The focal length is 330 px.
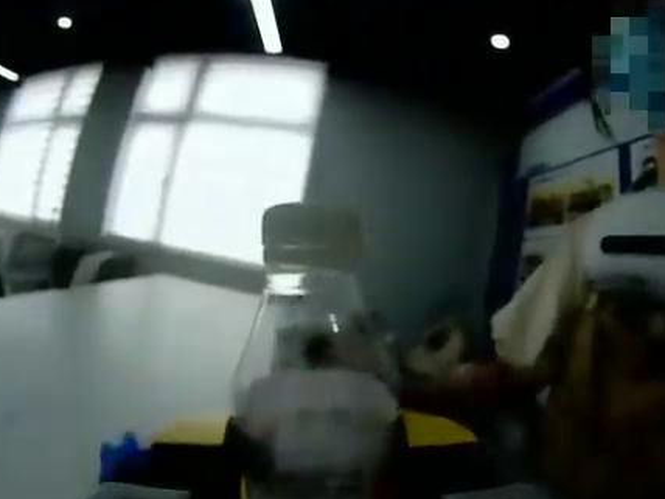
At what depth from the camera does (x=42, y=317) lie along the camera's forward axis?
69.6 cm

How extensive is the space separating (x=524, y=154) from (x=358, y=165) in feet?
4.399

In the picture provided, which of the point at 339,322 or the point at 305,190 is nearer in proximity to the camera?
the point at 339,322

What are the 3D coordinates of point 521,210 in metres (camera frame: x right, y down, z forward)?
(1.406, -0.310, 2.166)

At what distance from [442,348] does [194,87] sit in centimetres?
284.2

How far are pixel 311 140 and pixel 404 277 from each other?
128.8 centimetres

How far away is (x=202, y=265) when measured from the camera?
2.449 meters

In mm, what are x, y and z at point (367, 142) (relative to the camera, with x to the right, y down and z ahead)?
(281, -850, 2516)

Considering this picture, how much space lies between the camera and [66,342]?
622 millimetres

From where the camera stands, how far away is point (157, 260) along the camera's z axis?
2429 millimetres

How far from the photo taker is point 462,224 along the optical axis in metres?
2.520

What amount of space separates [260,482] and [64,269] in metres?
2.794

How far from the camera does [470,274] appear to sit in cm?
251.4

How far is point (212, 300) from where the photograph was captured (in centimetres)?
161.8

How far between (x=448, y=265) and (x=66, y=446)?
257.7 centimetres

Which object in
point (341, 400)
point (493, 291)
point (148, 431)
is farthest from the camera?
point (493, 291)

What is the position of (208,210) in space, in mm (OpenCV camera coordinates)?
(-973, -319, 2482)

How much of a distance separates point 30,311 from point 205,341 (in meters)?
0.620

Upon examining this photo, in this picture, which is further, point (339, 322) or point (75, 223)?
point (75, 223)

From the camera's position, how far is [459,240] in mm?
2516

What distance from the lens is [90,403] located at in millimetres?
432

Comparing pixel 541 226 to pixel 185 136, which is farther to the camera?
pixel 185 136

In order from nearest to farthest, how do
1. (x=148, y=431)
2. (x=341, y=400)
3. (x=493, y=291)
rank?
(x=341, y=400) → (x=148, y=431) → (x=493, y=291)
